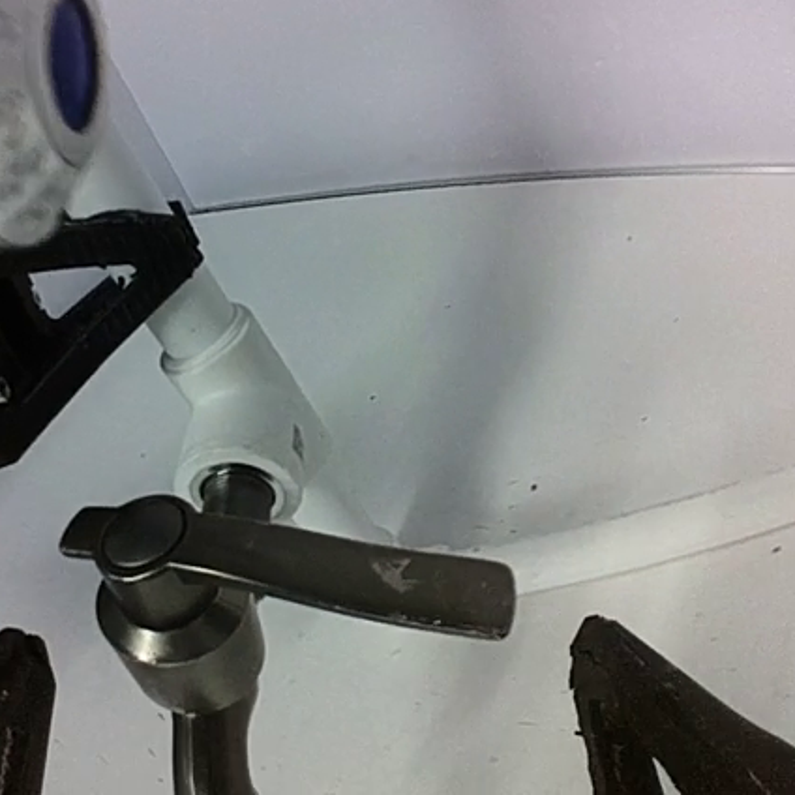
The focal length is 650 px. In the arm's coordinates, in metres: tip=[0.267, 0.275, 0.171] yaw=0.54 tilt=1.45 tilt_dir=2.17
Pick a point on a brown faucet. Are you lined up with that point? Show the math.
Brown faucet: pixel (325, 572)
Going straight down, the gripper lands: below the picture
Gap right in the picture ≈ 0.007 m
Gap up in the picture ≈ 0.008 m
Picture right, in the arm's axes = (cos(yaw), sin(yaw)) = (cos(0.54), sin(0.54)) = (0.858, 0.514)
Picture up, in the arm's axes = (-sin(yaw), cos(yaw)) = (-0.514, 0.858)
Move = gap right × picture right + gap up × picture up = 0.007 × (0.858, 0.514) + 0.008 × (-0.514, 0.858) = (0.002, 0.010) m
Target = tip + move = (0.267, 0.275) + (0.002, 0.010) = (0.269, 0.285) m
Length of the move = √(0.002² + 0.010²) = 0.010 m
Lined up (within 0.02 m)? 0.010 < 0.02, so yes
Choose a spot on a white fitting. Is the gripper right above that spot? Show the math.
White fitting: pixel (250, 426)
Going straight down, the gripper lands: below the picture
Gap right in the picture ≈ -0.029 m
Gap up in the picture ≈ 0.091 m
Picture right, in the arm's axes = (cos(yaw), sin(yaw)) = (cos(0.54), sin(0.54)) = (0.858, 0.514)
Picture up, in the arm's axes = (-sin(yaw), cos(yaw)) = (-0.514, 0.858)
Move = gap right × picture right + gap up × picture up = -0.029 × (0.858, 0.514) + 0.091 × (-0.514, 0.858) = (-0.072, 0.063) m
Target = tip + move = (0.267, 0.275) + (-0.072, 0.063) = (0.195, 0.338) m
Length of the move = √((-0.072)² + 0.063²) = 0.096 m
Lined up (within 0.02 m)? 0.096 ≥ 0.02, so no
